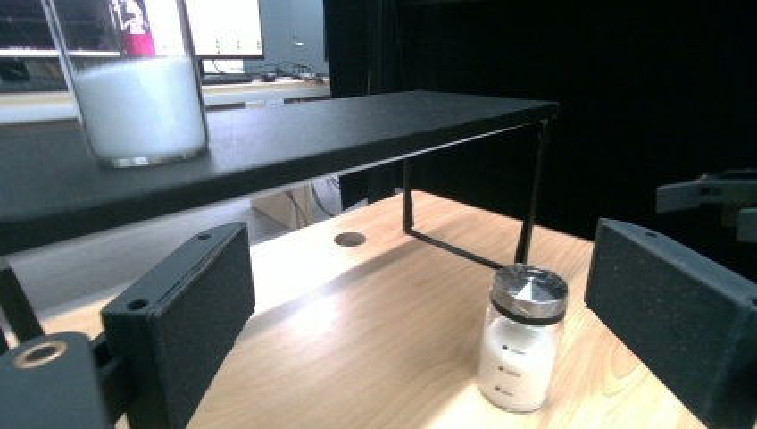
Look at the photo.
How much is the width of the shiny metal lid at 529,290 in millimeters? Answer: Probably around 58 mm.
distance from camera to the shiny metal lid at 529,290 in millimeters? Answer: The shiny metal lid at 529,290 sits about 320 mm away.
